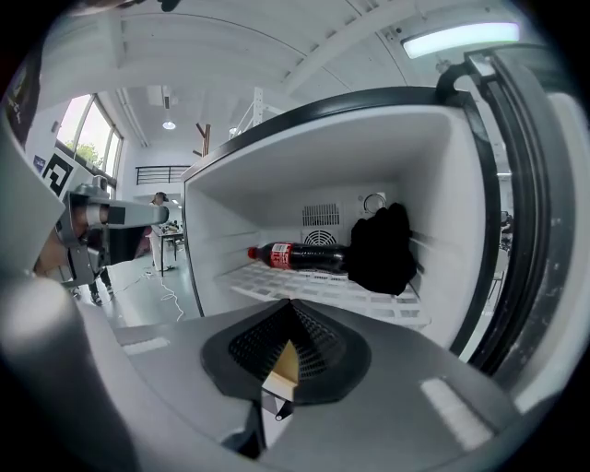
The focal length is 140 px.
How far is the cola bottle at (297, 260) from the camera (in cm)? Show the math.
Real size ≈ 5.5 cm
Opposite edges: (297, 270), (298, 243)
Apparent size = √((298 − 297)² + (270 − 243)²) = 27 px
Distance from the camera = focal length × real size / apparent size = 140 × 5.5 / 27 = 28.5 cm
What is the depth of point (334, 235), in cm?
30.0
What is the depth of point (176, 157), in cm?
425.7
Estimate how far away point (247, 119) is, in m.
0.81
